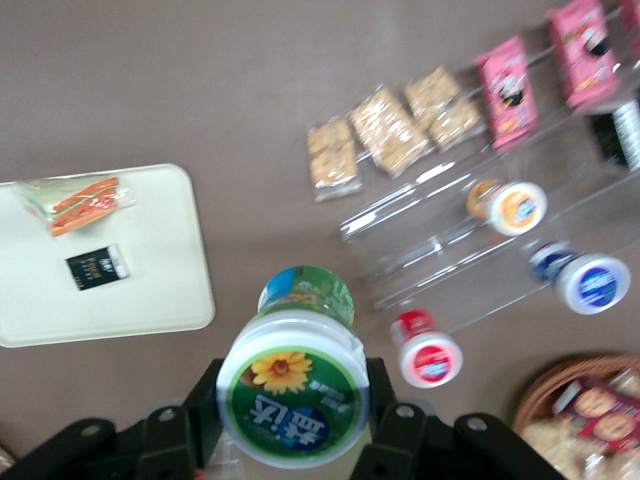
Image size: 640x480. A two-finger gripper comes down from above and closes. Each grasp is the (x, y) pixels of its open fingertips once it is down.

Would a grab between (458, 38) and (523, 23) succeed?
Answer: No

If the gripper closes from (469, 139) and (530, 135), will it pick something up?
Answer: No

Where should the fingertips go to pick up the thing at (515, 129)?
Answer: [[470, 108], [531, 86]]

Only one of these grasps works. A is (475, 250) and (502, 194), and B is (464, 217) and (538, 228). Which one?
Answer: B

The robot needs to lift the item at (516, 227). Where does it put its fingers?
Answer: [[494, 237], [518, 172]]

